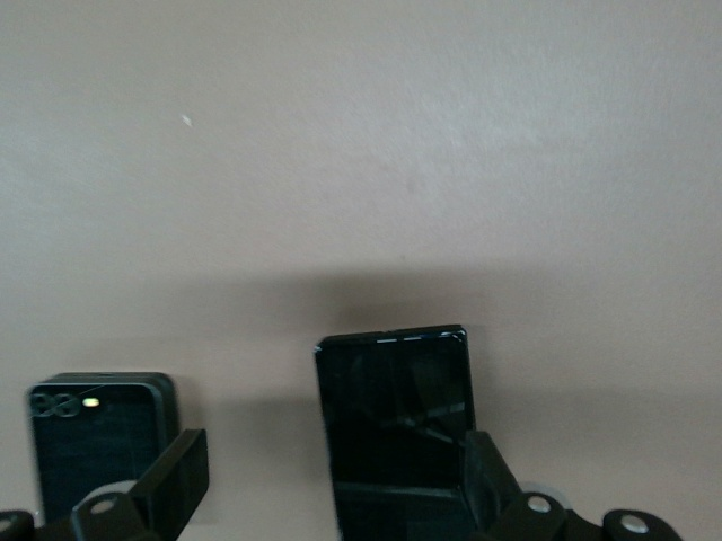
does the camera sit more than 40 cm from the long black phone seen at (395,423) -> no
How much distance separates the camera from the point at (106,159), in cm? -> about 21.0 cm
What's the distance from my viewpoint to the small black phone seen at (99,442), in cm? -> about 21.6 cm
Estimate how far the point at (616,135) lies from the small black phone seen at (99,442) in the physical scene. Measure in cm. -> about 28.1 cm
Please determine how far apart the long black phone seen at (395,423) and the point at (59,285) are. Measure in cm. -> about 18.3 cm
What's the as-the-crow-flies distance from the point at (61,45) to the point at (677,408), in cm? -> about 33.2 cm
Between the point at (106,159) and the point at (43,111), how far is it, in cm? -> about 3.8 cm
Estimate the distance between the camera and the point at (677,408). Measure in cm. -> about 19.8 cm
